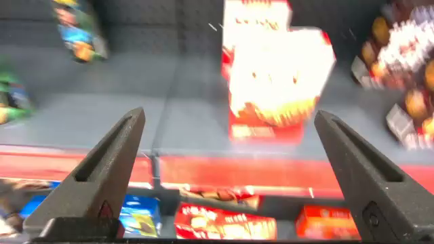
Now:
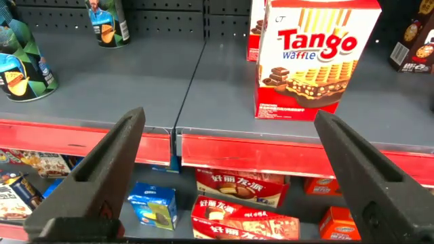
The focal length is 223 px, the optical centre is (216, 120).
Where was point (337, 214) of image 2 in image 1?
[310, 211]
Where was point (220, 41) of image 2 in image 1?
[195, 56]
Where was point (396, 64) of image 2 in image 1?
[355, 76]
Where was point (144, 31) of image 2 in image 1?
[118, 45]
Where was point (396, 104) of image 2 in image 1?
[354, 118]
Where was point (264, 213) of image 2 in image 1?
[243, 215]
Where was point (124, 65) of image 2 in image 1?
[100, 83]
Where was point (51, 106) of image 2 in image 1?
[27, 133]
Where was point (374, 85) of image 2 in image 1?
[337, 98]
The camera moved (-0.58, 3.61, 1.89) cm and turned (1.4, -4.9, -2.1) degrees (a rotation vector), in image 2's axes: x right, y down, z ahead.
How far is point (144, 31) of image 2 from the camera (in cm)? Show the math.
Same point in image 1: (118, 45)
Lens distortion: small
Without the rotation = (118, 45) rotated by (-1.4, 4.9, 2.1) degrees = (143, 50)
Shift in y = 50 − 31 = 19 px
Pixels from centre = 50 − 120 = -70 px
Depth = (focal length × move down − pixels from centre × move ahead) ÷ shift = (223 × 3.61 − (-70) × 1.89) ÷ 19 = (805.03 − (-132.3)) ÷ 19 = 937.33 ÷ 19 = 49.3 cm
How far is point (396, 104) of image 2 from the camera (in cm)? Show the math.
Same point in image 1: (354, 118)
Lens distortion: small
Without the rotation = (354, 118) rotated by (-1.4, 4.9, 2.1) degrees = (382, 129)
Shift in y = 129 − 104 = 25 px
Pixels from centre = 129 − 120 = 9 px
Depth = (focal length × move down − pixels from centre × move ahead) ÷ shift = (223 × 3.61 − 9 × 1.89) ÷ 25 = (805.03 − 17.01) ÷ 25 = 788.02 ÷ 25 = 31.5 cm
